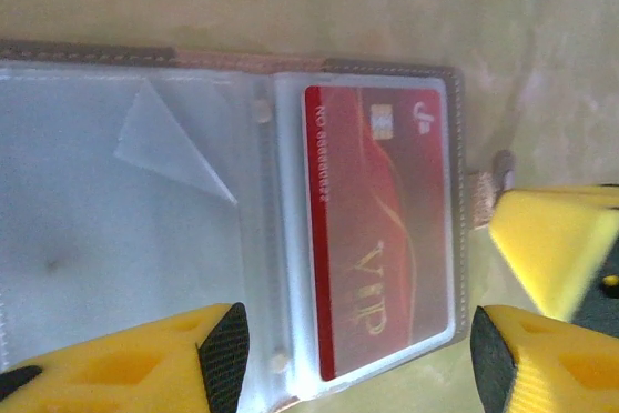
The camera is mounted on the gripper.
**Question:** How much length does the reddish credit card at [375, 140] have in meters?
**Answer:** 0.085

**Question:** Measure the straight-line distance from the card holder at [163, 182] to the reddish credit card at [375, 140]. Measure in meters.
**Answer:** 0.062

**Question:** Of the reddish credit card at [375, 140] and the card holder at [163, 182], which lies nearer to the camera?
**Answer:** card holder

